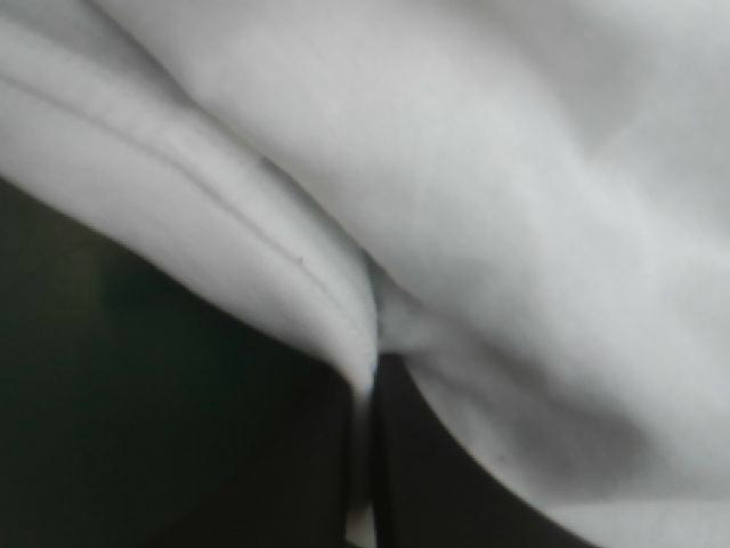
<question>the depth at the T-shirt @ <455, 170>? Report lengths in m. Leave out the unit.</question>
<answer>0.084</answer>
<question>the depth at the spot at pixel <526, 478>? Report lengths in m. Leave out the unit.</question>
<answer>0.110</answer>
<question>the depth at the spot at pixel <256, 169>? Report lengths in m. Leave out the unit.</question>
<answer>0.093</answer>
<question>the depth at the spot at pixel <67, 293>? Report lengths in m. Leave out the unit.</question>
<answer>0.099</answer>
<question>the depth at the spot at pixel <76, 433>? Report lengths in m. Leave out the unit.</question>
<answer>0.108</answer>
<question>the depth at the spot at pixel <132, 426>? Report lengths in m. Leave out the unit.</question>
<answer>0.108</answer>
